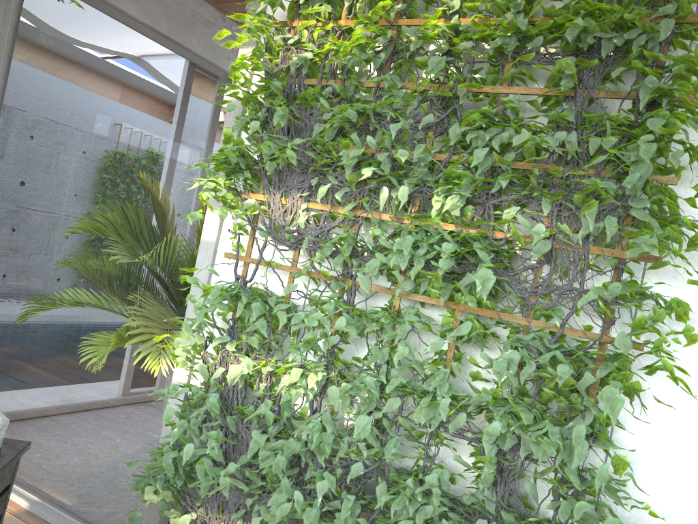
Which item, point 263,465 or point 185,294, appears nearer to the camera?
point 263,465

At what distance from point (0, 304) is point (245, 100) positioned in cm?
182

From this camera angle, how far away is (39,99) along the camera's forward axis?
3.04 metres

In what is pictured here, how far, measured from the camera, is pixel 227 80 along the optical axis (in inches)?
97.7

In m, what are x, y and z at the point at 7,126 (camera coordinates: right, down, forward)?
(-1.78, -0.70, 3.15)

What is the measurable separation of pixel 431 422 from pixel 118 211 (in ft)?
5.72

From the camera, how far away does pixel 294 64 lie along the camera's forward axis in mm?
2083

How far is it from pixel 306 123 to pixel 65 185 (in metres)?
1.46

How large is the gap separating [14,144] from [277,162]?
180cm

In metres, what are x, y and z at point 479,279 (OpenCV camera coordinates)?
(0.35, 0.05, 1.62)

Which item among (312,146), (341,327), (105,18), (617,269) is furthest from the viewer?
(105,18)

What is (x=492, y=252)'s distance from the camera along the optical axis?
173cm

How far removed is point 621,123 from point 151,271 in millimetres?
1885

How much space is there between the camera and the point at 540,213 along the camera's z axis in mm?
1588

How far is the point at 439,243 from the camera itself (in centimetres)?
178

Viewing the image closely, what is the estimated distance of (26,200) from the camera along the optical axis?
3.02 metres

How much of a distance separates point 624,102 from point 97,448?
2441 millimetres

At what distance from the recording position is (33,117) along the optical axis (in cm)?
305

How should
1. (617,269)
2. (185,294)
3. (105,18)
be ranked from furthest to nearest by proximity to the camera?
(105,18)
(185,294)
(617,269)

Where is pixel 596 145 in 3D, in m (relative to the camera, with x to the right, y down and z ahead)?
(0.66, -0.31, 1.61)

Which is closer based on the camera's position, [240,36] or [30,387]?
[240,36]

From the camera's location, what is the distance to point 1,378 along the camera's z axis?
2.98m

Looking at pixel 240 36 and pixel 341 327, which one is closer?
pixel 341 327
